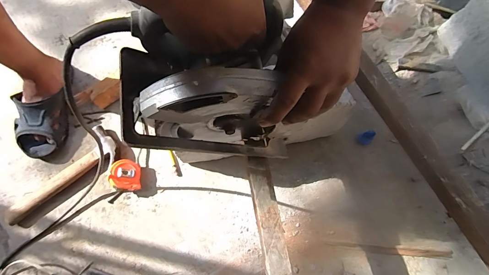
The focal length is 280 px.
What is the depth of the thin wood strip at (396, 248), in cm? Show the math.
Opposite edges: (326, 244), (451, 254)
Real span ~ 28.8 cm
Span in the image = sqrt((451 - 326)**2 + (254 - 244)**2) = 125 px
Distance = focal length * real span / span in the image = 280 * 28.8 / 125 = 64.5 cm
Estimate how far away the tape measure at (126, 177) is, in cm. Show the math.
Opposite edges: (108, 175), (141, 175)
Real span ~ 7.8 cm
Span in the image = 141 - 108 = 33 px
Distance = focal length * real span / span in the image = 280 * 7.8 / 33 = 66.2 cm
